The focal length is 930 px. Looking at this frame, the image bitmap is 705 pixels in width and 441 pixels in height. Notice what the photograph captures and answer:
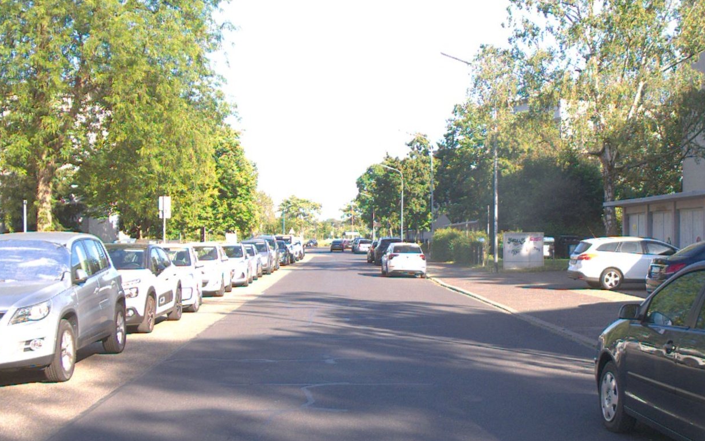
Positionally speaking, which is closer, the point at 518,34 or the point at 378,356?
the point at 378,356

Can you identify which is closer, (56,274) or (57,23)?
(56,274)

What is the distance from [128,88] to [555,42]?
19.7 metres

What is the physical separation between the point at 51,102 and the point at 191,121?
579 centimetres

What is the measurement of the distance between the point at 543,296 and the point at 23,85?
22755 mm

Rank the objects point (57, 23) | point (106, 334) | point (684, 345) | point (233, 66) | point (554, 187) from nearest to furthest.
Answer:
point (684, 345)
point (106, 334)
point (57, 23)
point (233, 66)
point (554, 187)

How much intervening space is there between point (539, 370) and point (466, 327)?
17.1ft

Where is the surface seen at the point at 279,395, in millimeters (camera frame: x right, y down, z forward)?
(-718, 1626, 9063)

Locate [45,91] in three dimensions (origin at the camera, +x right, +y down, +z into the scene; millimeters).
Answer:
(-11726, -4674, 35788)

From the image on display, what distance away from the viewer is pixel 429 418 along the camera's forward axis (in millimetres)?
7899

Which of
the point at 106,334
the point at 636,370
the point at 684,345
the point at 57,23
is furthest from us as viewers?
the point at 57,23

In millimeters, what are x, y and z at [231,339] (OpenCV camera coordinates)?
(-1889, 1760, 14483)

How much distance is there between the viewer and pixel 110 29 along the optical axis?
33073mm

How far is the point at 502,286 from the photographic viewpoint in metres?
29.9

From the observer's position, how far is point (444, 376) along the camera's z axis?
10.4 meters

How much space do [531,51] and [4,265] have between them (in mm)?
32968

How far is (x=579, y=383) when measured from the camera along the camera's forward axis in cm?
1003

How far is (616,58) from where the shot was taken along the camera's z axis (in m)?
41.1

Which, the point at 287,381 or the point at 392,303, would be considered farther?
the point at 392,303

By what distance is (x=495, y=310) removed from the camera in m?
20.7

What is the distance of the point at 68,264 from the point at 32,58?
25.2 m

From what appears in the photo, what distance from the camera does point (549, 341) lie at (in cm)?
1413

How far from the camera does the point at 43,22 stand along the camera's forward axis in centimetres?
3376
